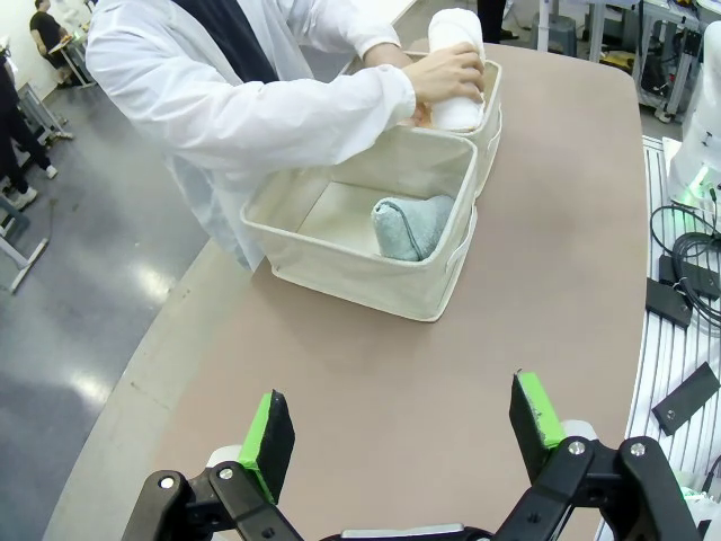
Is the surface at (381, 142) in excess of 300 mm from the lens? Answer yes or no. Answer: Yes.
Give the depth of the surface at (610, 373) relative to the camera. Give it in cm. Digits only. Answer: 45.4
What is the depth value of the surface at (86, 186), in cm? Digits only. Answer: 257.5
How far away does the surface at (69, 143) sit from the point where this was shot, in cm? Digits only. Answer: 308.3
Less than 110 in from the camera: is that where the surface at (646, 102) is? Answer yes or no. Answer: Yes.
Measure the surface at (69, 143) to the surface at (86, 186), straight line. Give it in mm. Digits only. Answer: 1055
